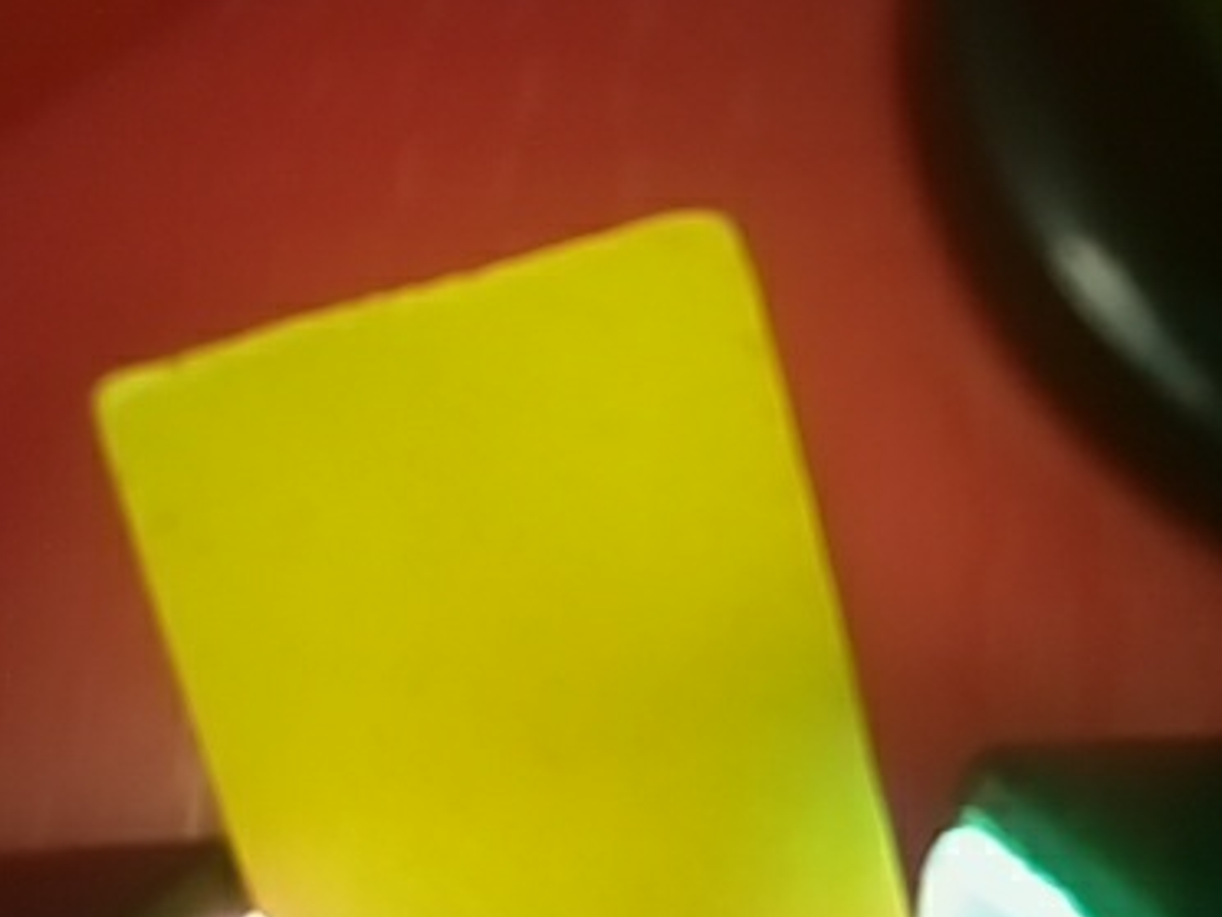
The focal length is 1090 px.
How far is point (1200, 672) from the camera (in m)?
0.073
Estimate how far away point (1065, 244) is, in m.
0.066
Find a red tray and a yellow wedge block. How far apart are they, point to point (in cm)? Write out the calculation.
Red tray: pixel (14, 215), depth ≈ 7.6 cm
Yellow wedge block: pixel (523, 810), depth ≈ 5.6 cm
Offset in the image plane ≈ 5.3 cm
Depth offset = 7.6 − 5.6 = 2.0 cm
Distance = √(offset in the image plane² + depth offset²) = √(5.3² + 2.0²) = 5.7 cm
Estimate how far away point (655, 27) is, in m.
0.082
